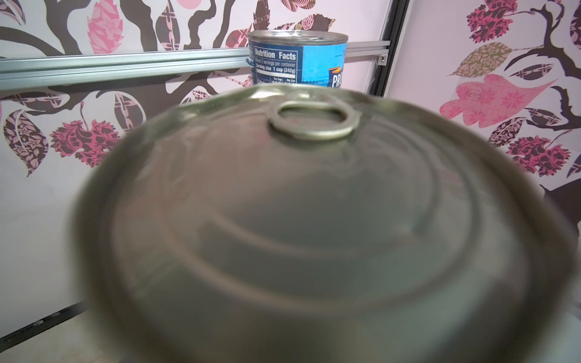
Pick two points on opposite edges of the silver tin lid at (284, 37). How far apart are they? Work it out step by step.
Physical size ≈ 7.8 cm
Edges: (248, 37), (348, 37)
Size in pixels = 348 - 248 = 100 px
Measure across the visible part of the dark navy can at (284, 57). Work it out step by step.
Physical size ≈ 7.5 cm
Edges: (250, 56), (344, 60)
Size in pixels = √((344 - 250)² + (60 - 56)²) = 94 px
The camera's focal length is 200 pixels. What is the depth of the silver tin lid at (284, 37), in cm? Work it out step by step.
Depth = focal length · physical size / size in pixels = 200 · 7.8 / 100 = 15.6 cm
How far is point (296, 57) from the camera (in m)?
0.145
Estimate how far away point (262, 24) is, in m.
0.403
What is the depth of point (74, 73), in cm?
27.5
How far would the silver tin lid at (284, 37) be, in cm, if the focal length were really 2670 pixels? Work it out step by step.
Depth = focal length · physical size / size in pixels = 2670 · 7.8 / 100 = 208.3 cm
